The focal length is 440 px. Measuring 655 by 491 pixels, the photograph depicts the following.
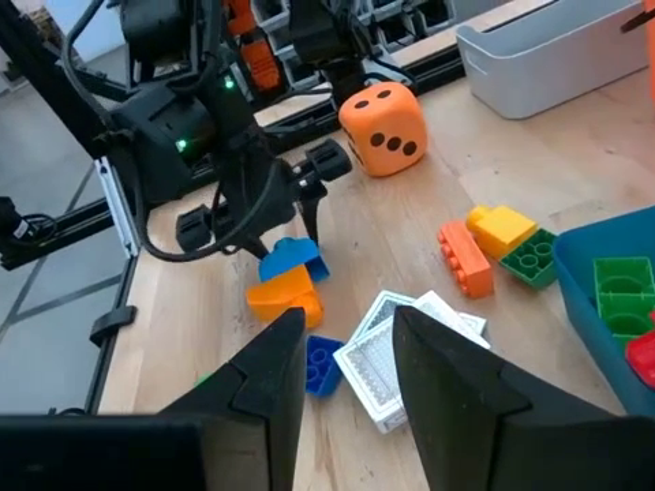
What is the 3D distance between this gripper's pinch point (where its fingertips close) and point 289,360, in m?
0.04

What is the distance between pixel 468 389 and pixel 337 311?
1.127 ft

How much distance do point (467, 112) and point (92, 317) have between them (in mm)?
1951

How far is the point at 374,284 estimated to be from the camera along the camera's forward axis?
16.38 inches

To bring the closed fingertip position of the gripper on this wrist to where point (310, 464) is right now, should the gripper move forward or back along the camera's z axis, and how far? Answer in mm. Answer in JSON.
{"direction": "forward", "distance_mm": 205}

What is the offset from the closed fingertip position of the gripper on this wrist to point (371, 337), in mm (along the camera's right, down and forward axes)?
(28, 49, 219)

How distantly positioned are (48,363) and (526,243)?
6.822ft

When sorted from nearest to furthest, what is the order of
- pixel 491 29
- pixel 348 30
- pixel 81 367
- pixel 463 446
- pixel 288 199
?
pixel 463 446 < pixel 288 199 < pixel 348 30 < pixel 491 29 < pixel 81 367

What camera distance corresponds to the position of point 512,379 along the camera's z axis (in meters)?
0.07

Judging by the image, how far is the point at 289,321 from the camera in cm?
9.4

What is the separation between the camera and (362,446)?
0.31 meters

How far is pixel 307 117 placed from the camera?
680 mm

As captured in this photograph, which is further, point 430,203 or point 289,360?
point 430,203

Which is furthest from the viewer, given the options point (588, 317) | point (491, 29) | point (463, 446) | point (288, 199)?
point (491, 29)

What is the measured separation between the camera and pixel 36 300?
88.57 inches

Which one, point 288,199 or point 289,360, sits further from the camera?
point 288,199

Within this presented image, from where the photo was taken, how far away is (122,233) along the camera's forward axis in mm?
609

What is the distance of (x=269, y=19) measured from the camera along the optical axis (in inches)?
79.55

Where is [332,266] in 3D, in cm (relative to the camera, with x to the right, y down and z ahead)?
(0.4, 2.2, 45.2)

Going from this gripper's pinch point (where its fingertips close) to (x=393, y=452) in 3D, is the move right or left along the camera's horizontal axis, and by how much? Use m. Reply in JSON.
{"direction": "right", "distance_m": 0.040}

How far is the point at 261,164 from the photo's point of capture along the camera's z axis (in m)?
0.38

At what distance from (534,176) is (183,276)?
1.328 feet

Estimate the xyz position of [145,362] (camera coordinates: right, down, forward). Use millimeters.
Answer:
(-191, 122, 449)

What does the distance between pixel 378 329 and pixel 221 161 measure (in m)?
0.19

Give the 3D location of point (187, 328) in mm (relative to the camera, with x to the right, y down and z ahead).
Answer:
(-150, 89, 463)

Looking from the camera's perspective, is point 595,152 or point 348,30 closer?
point 595,152

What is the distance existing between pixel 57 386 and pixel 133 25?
1829 mm
